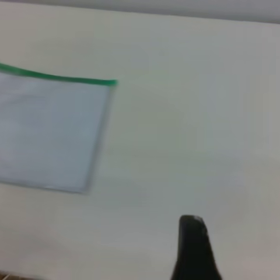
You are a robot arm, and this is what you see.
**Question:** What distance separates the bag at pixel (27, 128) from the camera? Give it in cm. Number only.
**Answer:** 59.2

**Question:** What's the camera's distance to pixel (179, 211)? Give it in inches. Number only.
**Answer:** 20.2

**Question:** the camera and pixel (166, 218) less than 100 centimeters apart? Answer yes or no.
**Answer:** yes

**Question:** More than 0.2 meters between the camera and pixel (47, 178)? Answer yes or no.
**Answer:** yes

